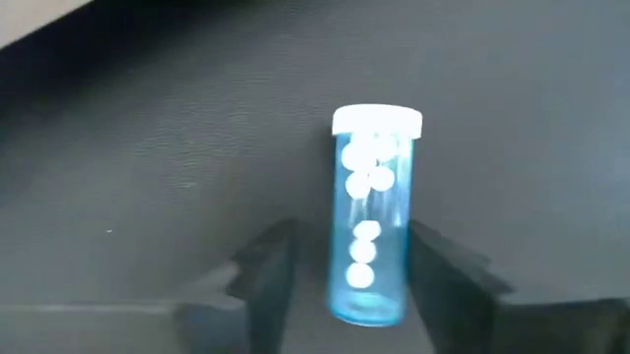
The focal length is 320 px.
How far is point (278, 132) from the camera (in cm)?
9.8
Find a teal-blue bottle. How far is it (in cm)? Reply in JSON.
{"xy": [372, 216], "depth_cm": 8.8}
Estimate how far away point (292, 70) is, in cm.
9.8
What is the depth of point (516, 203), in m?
0.110
